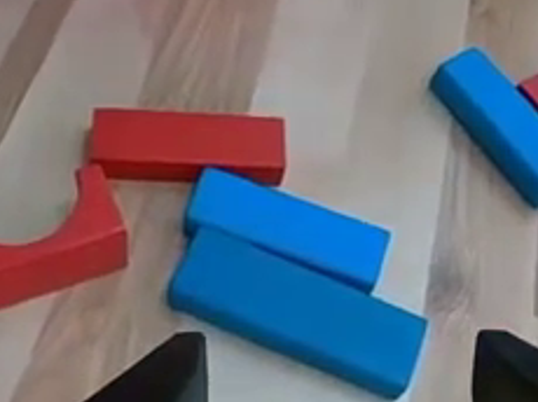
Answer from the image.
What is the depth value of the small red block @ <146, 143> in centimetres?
29.2 centimeters
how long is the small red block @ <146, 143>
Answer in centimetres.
7.5 centimeters
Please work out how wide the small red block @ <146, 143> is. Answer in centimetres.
2.7 centimeters
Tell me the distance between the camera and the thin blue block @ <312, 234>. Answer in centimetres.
28.3 centimeters
